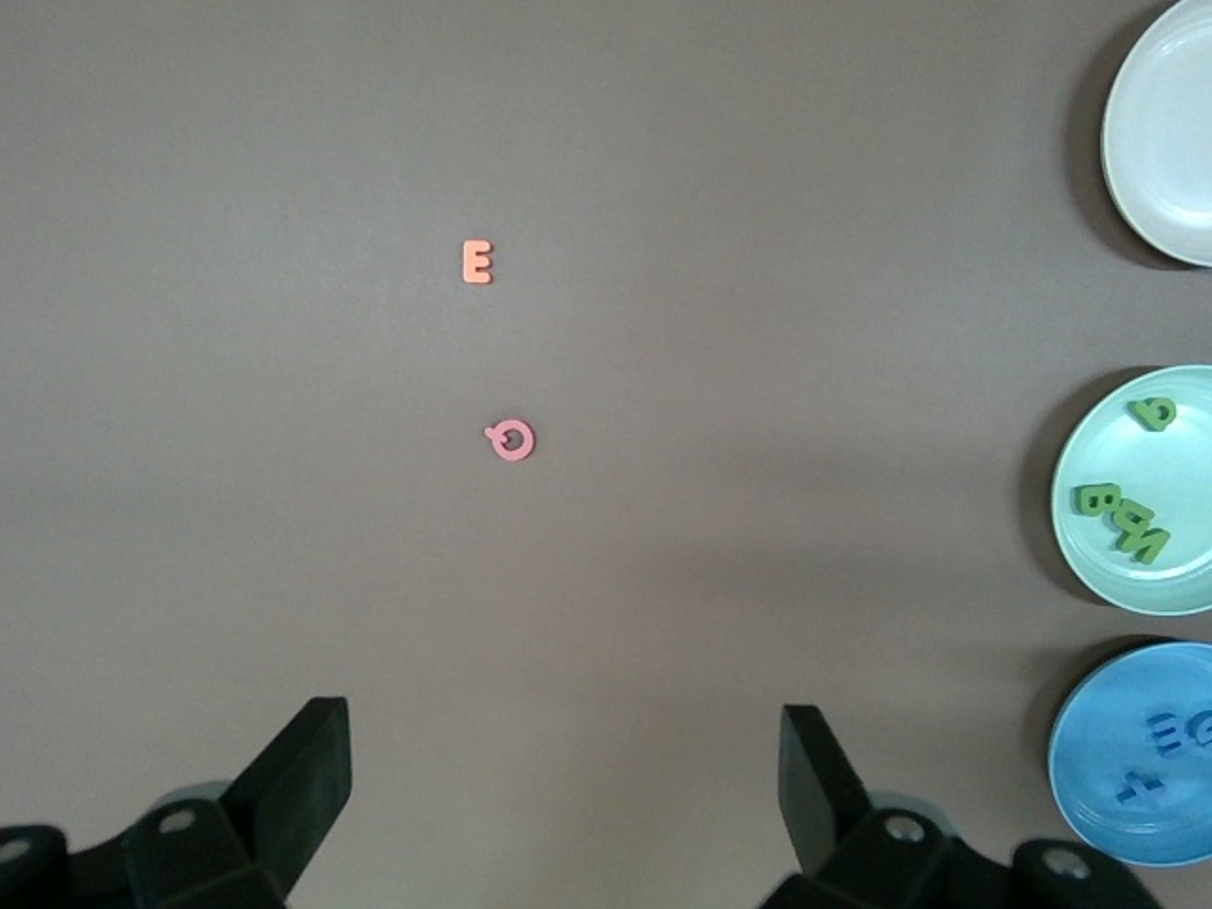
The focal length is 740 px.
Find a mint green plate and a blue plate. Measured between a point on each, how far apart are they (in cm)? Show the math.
Mint green plate: at (1159, 468), depth ≈ 57.9 cm
Blue plate: at (1129, 748), depth ≈ 61.7 cm
Difference in the image plane ≈ 23.8 cm
Depth difference = 61.7 − 57.9 = 3.8 cm
Straight-line distance = √(difference in the image plane² + depth difference²) = √(23.8² + 3.8²) = 24.1 cm
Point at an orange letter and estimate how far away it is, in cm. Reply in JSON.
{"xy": [478, 264], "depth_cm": 56.3}
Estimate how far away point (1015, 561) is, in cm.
59.7
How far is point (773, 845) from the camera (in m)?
0.637
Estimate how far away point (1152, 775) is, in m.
0.620
